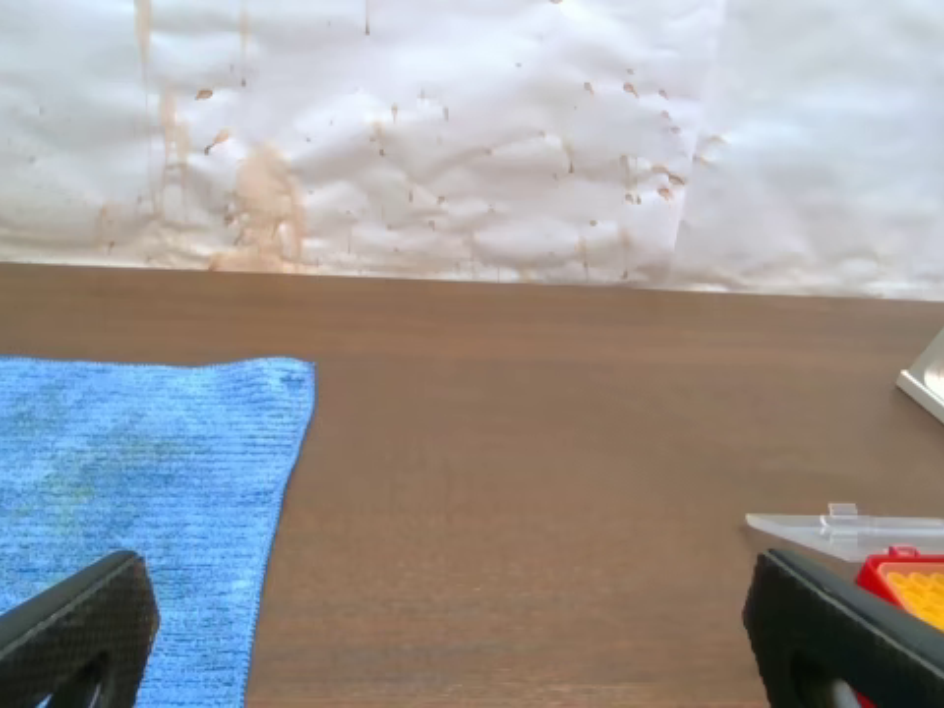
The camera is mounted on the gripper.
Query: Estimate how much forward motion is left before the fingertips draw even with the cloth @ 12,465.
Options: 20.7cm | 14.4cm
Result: 20.7cm
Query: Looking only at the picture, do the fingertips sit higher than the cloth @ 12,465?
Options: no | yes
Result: no
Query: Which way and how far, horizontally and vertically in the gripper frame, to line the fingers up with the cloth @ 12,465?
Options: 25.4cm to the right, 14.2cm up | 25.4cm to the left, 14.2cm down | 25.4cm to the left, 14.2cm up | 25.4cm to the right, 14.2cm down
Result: 25.4cm to the left, 14.2cm down
